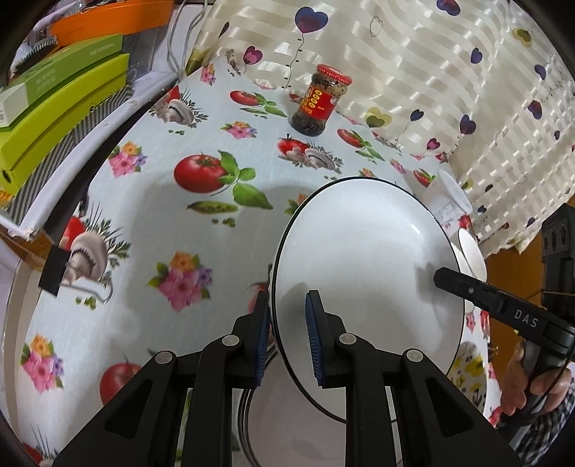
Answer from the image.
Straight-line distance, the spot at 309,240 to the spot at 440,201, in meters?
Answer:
0.377 m.
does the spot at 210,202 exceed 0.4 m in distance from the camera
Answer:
No.
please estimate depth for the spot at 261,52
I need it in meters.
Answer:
0.353 m.
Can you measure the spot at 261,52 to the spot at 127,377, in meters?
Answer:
0.581 m.
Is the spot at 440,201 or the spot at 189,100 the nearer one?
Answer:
The spot at 189,100.
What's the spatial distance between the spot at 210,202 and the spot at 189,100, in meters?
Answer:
0.223 m.
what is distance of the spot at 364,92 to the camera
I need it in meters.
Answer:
0.418 m.
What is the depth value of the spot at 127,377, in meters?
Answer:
0.119 m.
